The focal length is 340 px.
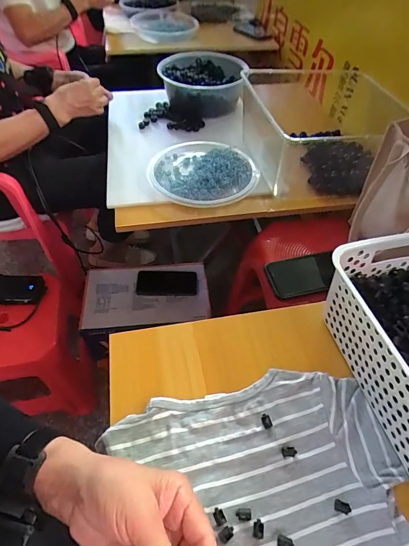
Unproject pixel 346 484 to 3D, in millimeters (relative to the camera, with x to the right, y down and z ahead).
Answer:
(143, 212, 342)

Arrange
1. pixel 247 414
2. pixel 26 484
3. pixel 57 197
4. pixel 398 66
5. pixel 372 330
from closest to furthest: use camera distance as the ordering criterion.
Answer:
1. pixel 26 484
2. pixel 372 330
3. pixel 247 414
4. pixel 57 197
5. pixel 398 66

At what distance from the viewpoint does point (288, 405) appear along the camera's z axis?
38.8 centimetres

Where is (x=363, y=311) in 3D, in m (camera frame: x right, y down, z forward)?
(0.168, 0.041, 0.359)

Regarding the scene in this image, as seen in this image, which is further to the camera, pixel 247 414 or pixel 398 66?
pixel 398 66

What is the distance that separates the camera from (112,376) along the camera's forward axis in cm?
46.3

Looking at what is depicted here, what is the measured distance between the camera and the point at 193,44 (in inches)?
47.88

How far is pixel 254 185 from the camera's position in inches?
27.43

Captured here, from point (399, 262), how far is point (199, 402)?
31.4cm

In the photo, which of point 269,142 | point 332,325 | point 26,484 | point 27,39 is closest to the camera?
point 26,484

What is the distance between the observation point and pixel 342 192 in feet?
2.360

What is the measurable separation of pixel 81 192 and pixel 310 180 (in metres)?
0.581

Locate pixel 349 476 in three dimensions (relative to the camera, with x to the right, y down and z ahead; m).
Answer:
(0.148, 0.207, 0.346)

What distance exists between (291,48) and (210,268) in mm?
844

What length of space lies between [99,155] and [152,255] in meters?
0.466

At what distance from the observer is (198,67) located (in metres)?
0.987

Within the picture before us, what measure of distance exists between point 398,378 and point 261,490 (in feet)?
0.567

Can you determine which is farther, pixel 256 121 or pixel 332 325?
pixel 256 121

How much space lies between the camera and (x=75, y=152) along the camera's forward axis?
0.865 meters

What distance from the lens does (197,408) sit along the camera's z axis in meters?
0.386

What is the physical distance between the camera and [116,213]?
675mm

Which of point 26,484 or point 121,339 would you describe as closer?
point 26,484

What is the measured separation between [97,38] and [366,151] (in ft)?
5.113
